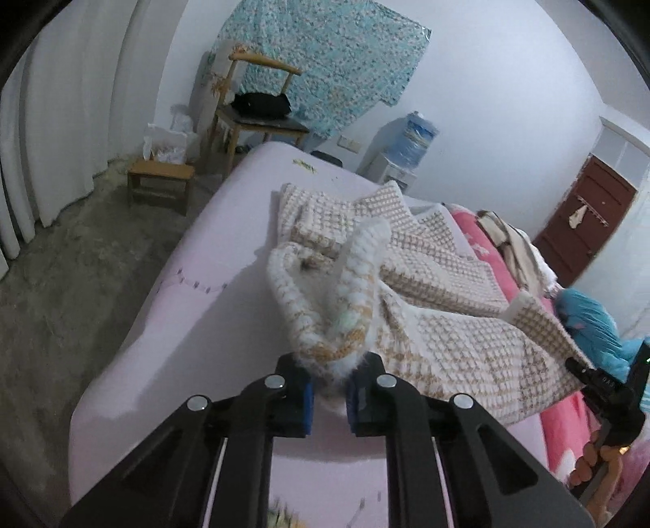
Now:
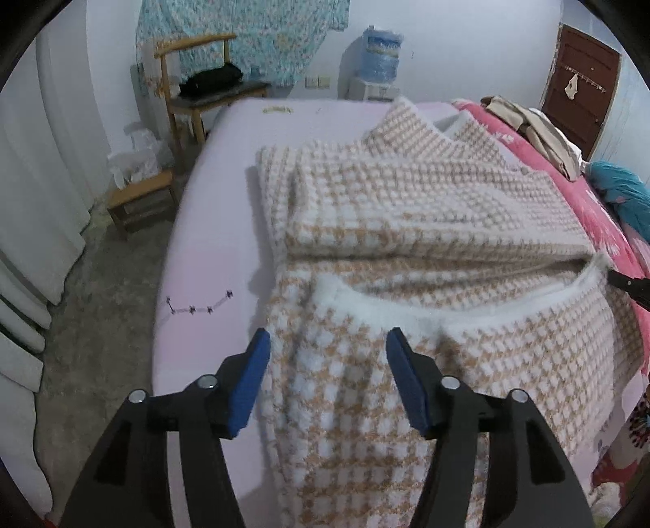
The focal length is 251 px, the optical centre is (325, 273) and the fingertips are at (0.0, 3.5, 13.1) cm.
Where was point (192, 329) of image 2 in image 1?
[188, 301]
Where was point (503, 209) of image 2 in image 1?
[430, 271]
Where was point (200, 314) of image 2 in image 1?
[199, 291]
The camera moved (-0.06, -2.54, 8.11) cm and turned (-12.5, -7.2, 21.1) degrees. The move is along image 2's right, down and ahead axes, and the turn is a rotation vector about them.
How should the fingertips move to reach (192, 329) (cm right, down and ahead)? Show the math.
In image 1: (188, 301)
Lens distortion: significant, but it mostly cancels in the depth
With the camera's turn undone = (188, 301) rotated by (12.5, 7.2, -21.1) degrees = (236, 286)
Shift in x = 236 − 192 = 44 px
Pixels from centre = 236 − 325 = -89 px
Depth = (focal length × move right − pixels from centre × move ahead) / shift = (251 × (-0.06) − (-89) × 8.11) / 44 = (-15.06 − (-721.79)) / 44 = 706.73 / 44 = 16.1 cm
Right of the camera ≈ -9.6 cm
Down from the camera ≈ 4.0 cm
Offset = (right, down, depth) − fingertips = (-9.6, 4.0, 16.1) − (0.0, 3.5, 13.1) = (-9.6, 0.5, 3.0) cm
Is that point where the fingertips would close? no
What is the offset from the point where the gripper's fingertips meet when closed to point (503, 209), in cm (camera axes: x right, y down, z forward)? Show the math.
In image 1: (430, 271)
Lens distortion: too large to triangulate
Depth ≈ 20.4 cm
Right of the camera ≈ 18.3 cm
Down from the camera ≈ -6.6 cm
Offset = (right, down, depth) − fingertips = (18.3, -6.6, 20.4) − (0.0, 3.5, 13.1) = (18.3, -10.1, 7.3) cm
Is that point where the fingertips would close? no
